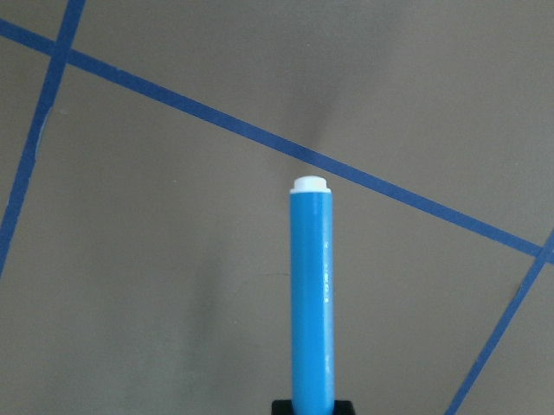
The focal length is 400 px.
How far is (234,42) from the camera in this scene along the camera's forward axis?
0.27 meters

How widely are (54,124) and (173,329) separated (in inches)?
7.07

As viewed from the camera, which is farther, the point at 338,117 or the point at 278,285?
the point at 278,285

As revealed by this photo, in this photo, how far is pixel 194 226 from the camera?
304 mm

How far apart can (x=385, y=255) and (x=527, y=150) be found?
0.453ft

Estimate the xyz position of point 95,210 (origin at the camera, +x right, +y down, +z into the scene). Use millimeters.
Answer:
(-134, 3, 295)

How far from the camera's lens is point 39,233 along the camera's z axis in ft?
0.97

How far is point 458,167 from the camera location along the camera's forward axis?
1.022ft

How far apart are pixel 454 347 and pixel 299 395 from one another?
263 mm

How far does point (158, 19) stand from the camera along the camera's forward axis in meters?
0.27

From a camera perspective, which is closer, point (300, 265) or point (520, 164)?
point (300, 265)

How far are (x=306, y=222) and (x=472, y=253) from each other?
24.2 cm

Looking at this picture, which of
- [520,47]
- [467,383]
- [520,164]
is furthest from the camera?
[467,383]

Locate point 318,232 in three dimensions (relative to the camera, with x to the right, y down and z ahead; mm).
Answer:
(15, 10, 146)

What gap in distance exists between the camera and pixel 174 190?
0.30 meters

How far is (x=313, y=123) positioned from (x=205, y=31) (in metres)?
0.10

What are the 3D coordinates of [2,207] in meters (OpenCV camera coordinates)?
(-0.199, 0.001, 0.287)

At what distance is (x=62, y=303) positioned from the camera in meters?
0.31

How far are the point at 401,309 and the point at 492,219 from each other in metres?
0.11

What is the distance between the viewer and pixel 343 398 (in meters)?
0.36

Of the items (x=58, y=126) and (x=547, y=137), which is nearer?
(x=58, y=126)

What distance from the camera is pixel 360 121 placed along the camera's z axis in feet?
0.97

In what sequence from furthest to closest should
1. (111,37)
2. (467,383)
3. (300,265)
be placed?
(467,383)
(111,37)
(300,265)
